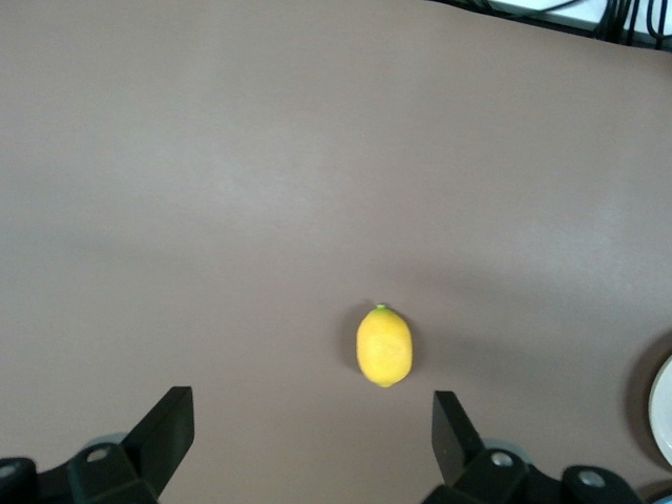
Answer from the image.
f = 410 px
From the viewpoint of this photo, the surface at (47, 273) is 20.5 in away.
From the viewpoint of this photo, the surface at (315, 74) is 19.2 in away.
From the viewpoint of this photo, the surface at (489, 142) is 18.9 in away.
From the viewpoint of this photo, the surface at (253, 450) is 20.5 in away.
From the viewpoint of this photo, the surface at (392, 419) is 20.0 in away.
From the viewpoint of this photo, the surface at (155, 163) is 19.9 in away.
